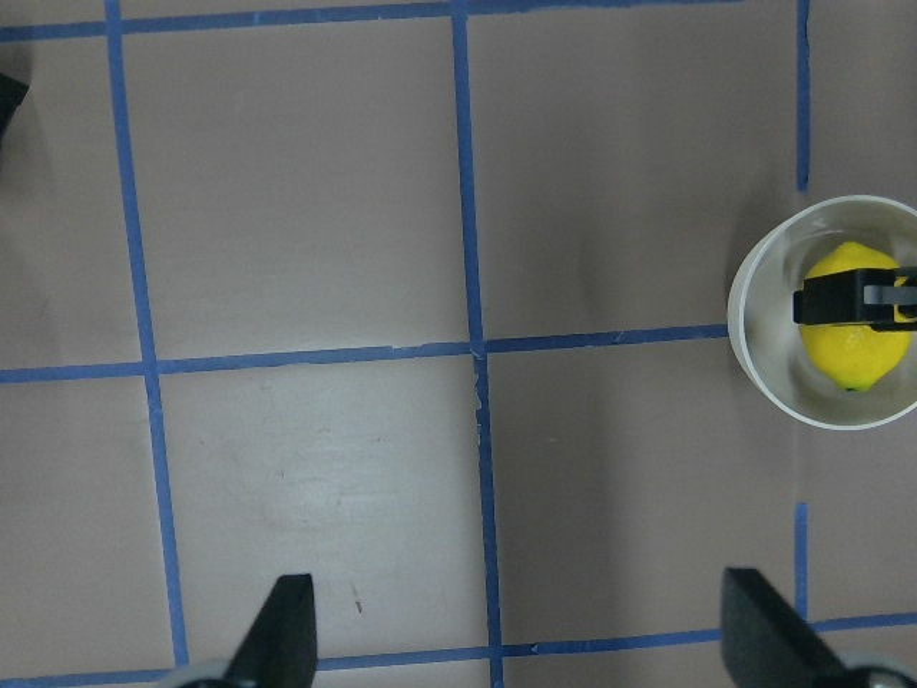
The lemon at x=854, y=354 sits 0.369 m from the gripper's fingertips.
